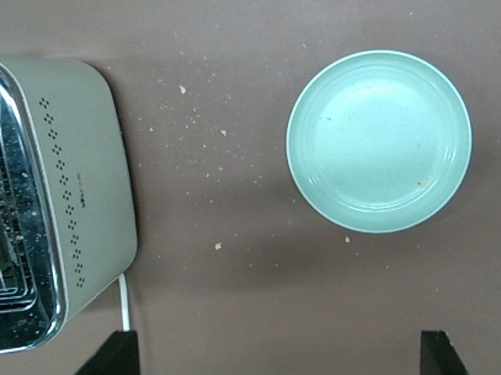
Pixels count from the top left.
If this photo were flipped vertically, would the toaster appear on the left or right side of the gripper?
left
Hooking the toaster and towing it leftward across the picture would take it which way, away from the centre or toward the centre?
away from the centre
